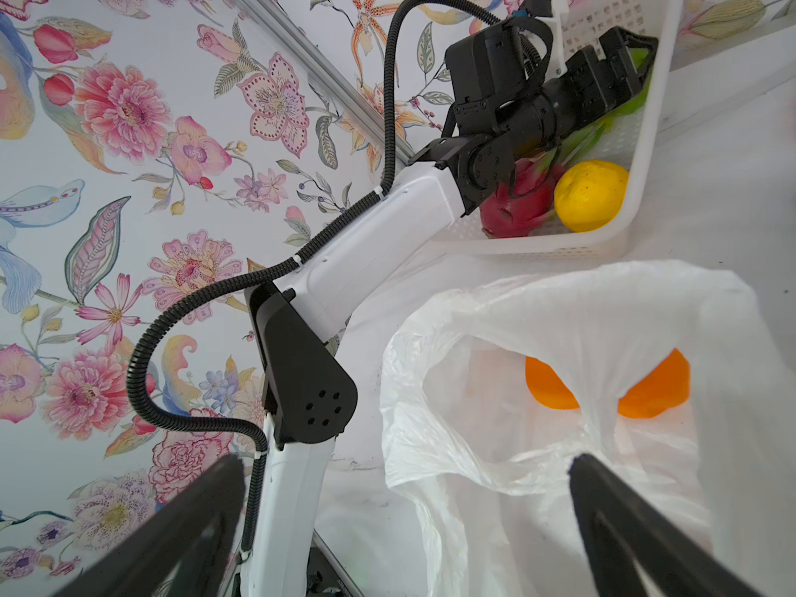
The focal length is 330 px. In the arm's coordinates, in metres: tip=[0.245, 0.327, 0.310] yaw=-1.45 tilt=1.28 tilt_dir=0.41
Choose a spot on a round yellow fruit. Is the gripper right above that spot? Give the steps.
Round yellow fruit: at (592, 185)
Where the gripper would land: (656, 537)
Gap right in the image ≈ 0.077 m, ignoring height (the point only appears left of the landing spot because of the viewpoint)
Gap up in the image ≈ 0.272 m
Image right, in the arm's axes = (cos(yaw), sin(yaw)) = (cos(-1.45), sin(-1.45)) = (0.121, -0.993)
Image up, in the arm's axes = (-sin(yaw), cos(yaw)) = (0.993, 0.121)
Move = gap right * image right + gap up * image up = 0.077 * (0.121, -0.993) + 0.272 * (0.993, 0.121) = (0.279, -0.044) m
Goal = tip + move = (0.245, 0.327) + (0.279, -0.044) = (0.524, 0.283) m
Distance to move = sqrt(0.279^2 + (-0.044)^2) = 0.282 m
Lined up (within 0.02 m)? 0.282 >= 0.02, so no
